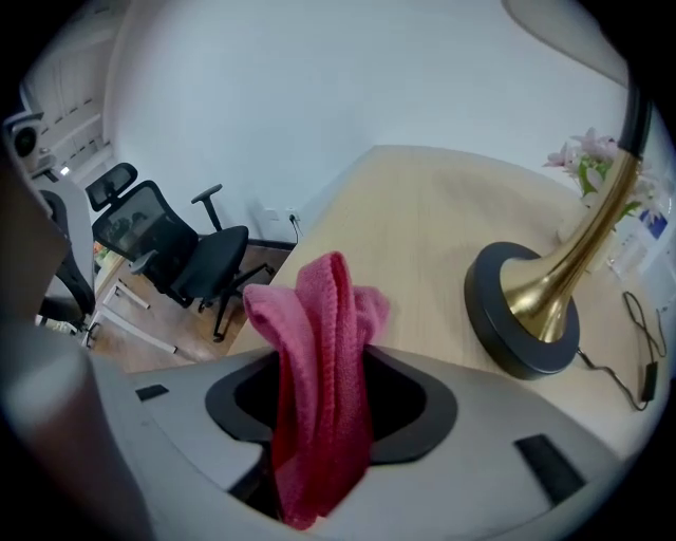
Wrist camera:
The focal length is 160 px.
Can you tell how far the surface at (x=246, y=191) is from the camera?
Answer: ~40.0 inches.
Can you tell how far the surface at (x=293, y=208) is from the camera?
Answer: ~39.7 inches.
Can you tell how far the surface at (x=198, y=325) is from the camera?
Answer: ~39.1 inches.
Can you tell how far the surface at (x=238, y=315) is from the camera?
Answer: ~40.0 inches.
